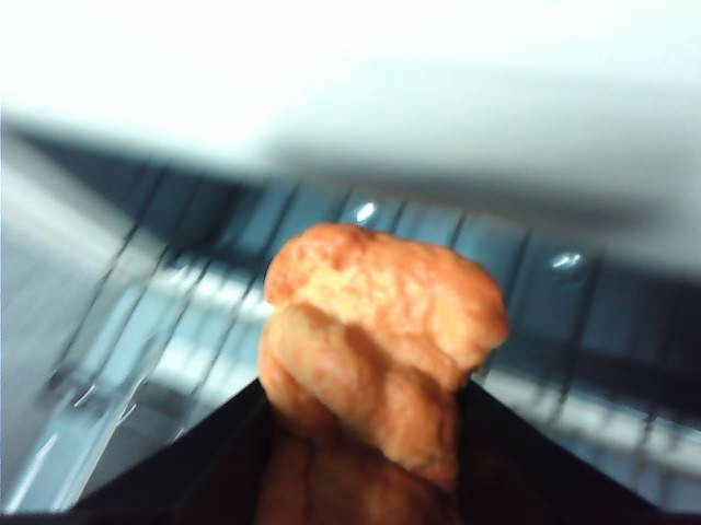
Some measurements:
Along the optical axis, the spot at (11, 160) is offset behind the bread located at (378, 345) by 6.8 centimeters.
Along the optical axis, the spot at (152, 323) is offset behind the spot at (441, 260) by 17.4 centimeters.
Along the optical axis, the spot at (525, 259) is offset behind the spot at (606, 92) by 12.1 centimeters.
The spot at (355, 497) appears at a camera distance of 9.5 centimeters.
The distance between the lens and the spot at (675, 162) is 11.3 centimeters.
